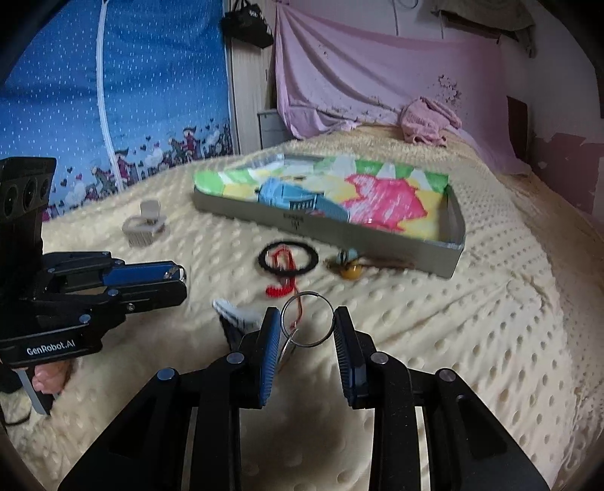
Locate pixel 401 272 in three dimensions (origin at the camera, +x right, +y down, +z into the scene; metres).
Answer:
(0.085, 0.015, 0.189)

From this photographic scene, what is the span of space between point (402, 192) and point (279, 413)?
355 mm

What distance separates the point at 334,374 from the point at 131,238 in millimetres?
273

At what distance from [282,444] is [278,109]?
1584mm

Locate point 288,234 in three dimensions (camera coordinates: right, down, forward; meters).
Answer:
(-0.016, -0.021, 0.241)

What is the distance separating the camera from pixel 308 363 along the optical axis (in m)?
0.128

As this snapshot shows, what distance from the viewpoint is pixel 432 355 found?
0.121 m

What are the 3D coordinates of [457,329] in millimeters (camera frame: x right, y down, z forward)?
(110, 53, 134)

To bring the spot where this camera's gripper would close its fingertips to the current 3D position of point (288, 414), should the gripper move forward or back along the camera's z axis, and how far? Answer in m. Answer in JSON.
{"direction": "back", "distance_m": 0.029}

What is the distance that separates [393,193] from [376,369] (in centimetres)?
33.6

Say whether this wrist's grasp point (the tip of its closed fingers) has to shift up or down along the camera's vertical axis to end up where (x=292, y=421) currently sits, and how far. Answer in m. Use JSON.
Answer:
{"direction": "down", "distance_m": 0.049}

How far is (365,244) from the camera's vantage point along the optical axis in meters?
0.206

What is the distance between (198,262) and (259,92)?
1.567 metres

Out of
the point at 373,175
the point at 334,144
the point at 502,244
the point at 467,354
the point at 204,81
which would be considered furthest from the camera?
the point at 204,81

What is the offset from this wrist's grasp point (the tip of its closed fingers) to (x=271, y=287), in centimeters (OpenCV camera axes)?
(-2.5, -1.2, 4.3)

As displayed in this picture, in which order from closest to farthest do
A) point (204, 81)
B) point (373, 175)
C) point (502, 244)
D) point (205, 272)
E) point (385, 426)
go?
point (385, 426)
point (205, 272)
point (502, 244)
point (373, 175)
point (204, 81)

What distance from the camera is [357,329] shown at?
14.3cm

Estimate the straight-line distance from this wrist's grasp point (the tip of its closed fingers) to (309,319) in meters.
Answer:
0.024

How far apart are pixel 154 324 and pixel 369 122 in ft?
4.377

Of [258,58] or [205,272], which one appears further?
[258,58]

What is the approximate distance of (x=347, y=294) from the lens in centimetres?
16.8

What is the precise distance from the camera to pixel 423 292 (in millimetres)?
166

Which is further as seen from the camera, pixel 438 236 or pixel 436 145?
pixel 436 145

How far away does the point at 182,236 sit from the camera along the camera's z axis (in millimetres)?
246

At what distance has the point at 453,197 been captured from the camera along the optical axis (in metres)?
0.285

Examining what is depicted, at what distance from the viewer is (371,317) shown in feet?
0.492

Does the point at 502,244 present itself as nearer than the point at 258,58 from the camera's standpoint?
Yes
